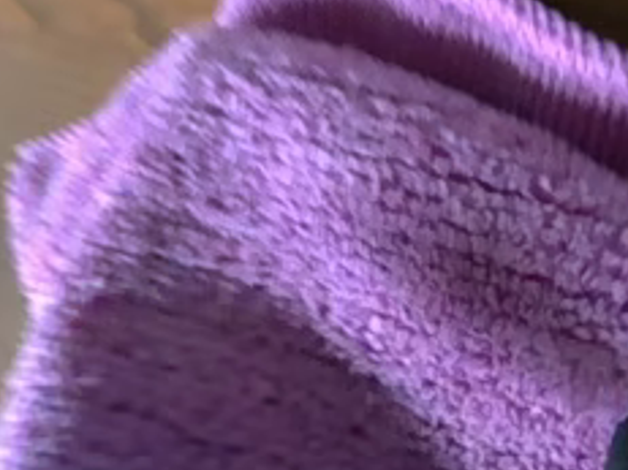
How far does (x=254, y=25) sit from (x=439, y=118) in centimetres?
4.9

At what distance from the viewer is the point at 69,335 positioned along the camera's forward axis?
0.12 meters

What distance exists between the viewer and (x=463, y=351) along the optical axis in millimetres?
114

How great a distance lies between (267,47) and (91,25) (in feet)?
0.50

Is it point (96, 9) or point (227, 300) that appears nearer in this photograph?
point (227, 300)

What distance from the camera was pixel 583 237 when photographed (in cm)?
10.7

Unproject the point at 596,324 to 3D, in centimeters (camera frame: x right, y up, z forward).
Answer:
(3.3, -1.0, 10.7)

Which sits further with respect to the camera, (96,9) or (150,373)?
(96,9)

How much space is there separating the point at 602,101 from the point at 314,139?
0.120 feet

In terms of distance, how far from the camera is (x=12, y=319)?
30.1 cm

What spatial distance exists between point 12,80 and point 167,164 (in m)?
0.21

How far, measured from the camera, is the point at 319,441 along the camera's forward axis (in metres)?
0.12

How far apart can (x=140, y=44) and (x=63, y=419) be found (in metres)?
0.14

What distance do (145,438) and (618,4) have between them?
8.8cm

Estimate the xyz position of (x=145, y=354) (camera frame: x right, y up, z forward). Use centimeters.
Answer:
(-2.4, -1.6, 12.3)

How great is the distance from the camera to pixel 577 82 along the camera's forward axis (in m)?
0.11

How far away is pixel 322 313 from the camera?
12.3cm

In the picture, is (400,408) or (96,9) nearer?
(400,408)

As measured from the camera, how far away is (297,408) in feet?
0.40

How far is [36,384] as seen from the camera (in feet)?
0.40

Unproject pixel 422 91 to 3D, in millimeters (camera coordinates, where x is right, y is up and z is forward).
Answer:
(14, 19, 118)
